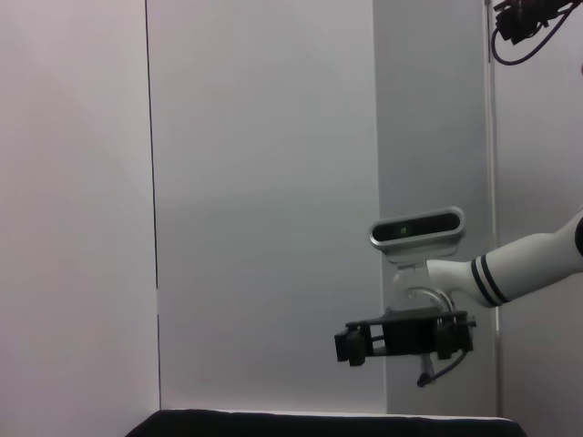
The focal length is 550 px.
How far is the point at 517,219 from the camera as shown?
52.55 inches

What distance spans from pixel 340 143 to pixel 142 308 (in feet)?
1.34

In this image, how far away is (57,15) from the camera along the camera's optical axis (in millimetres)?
709

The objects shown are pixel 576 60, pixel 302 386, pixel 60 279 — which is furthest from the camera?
pixel 576 60

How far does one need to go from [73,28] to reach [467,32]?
0.97 m

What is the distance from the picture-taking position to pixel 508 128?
1.33 metres

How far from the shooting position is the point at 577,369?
4.291 feet

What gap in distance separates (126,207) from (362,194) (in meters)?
0.37

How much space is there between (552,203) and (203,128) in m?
0.87

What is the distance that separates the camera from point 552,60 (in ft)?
4.32

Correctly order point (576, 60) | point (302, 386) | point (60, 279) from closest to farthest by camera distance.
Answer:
1. point (60, 279)
2. point (302, 386)
3. point (576, 60)

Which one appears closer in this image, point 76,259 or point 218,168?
point 76,259

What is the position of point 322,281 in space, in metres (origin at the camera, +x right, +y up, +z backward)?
(0.060, -0.098, -0.890)

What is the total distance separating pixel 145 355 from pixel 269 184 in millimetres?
337

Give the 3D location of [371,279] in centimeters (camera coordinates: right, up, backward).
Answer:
(13.6, -9.4, -88.1)

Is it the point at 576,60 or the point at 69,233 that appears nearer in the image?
the point at 69,233

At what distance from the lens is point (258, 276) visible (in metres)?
0.91

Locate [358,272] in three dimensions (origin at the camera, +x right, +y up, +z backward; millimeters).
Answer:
(116, -83, -883)

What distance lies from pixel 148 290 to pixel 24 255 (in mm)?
284

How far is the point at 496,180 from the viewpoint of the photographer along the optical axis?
4.399 ft

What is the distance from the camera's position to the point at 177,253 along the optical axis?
92.3 centimetres

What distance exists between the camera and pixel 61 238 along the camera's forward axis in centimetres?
69.6

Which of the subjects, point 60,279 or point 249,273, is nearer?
point 60,279
